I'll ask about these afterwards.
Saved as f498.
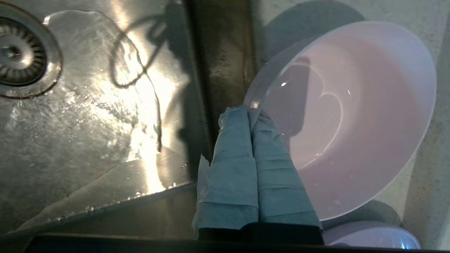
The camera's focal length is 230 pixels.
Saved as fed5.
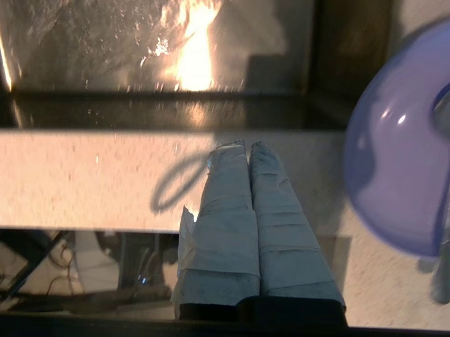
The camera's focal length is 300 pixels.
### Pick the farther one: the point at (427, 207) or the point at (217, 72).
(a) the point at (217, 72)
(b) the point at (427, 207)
a

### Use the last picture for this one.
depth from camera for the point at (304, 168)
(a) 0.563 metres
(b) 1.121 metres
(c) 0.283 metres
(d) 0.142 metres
c

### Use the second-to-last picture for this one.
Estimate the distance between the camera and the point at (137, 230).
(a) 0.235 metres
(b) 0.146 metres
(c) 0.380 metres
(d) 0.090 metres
c

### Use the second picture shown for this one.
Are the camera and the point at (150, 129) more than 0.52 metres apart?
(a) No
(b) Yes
a

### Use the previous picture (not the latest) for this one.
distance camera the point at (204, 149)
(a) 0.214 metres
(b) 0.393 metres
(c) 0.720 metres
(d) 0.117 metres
b

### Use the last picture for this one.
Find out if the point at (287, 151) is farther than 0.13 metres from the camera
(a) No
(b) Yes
b

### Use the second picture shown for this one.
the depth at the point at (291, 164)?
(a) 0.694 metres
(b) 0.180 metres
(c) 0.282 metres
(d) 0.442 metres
c

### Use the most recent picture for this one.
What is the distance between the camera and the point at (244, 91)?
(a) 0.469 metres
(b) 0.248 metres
a

